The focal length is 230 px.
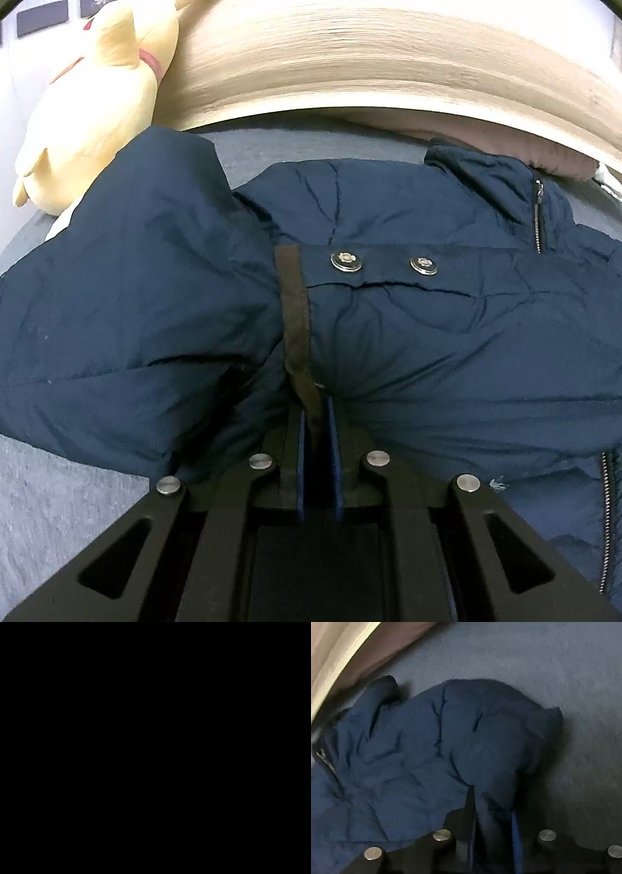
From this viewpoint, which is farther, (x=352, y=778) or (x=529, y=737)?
(x=352, y=778)

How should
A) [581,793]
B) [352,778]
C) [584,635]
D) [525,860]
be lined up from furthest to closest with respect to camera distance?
[352,778], [584,635], [581,793], [525,860]

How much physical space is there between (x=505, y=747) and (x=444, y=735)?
0.06 m

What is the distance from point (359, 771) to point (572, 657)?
0.24 m

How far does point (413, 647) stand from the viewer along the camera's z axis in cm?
35.0

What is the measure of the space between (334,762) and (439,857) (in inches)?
8.92

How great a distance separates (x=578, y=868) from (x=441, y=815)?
0.328 feet

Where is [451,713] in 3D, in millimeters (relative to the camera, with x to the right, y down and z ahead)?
(-12, -26, 171)

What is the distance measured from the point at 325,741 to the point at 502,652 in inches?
9.73

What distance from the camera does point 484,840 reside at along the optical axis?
10.6cm

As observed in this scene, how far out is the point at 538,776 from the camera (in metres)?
0.14

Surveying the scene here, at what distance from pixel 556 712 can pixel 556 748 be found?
0.090 ft

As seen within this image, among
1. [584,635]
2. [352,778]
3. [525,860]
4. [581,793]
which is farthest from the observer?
[352,778]

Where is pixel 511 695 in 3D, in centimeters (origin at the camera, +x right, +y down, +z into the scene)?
(3.2, -3.7, 15.6)

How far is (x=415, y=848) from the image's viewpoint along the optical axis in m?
0.08

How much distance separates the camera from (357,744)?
24.0cm

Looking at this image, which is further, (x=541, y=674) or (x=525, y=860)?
(x=541, y=674)

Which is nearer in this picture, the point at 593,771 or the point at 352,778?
the point at 593,771

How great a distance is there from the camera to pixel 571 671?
16.5cm

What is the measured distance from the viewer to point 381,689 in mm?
252

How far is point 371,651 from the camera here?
347mm

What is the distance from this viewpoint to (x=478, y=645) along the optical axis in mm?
252

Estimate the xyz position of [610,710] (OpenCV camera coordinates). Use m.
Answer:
(0.099, -0.025, 0.132)
